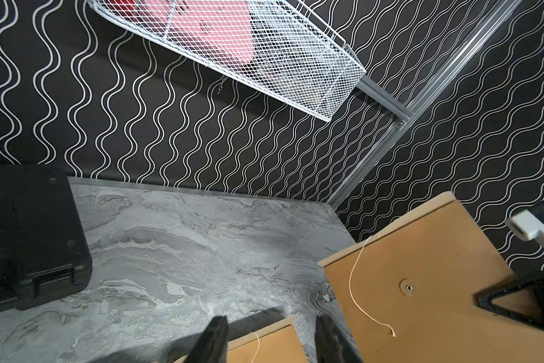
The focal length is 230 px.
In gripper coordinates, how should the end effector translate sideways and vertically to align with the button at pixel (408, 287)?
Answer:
The gripper should go 208 millimeters right and 191 millimeters down.
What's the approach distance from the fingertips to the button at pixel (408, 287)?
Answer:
I'd say 202 millimeters.
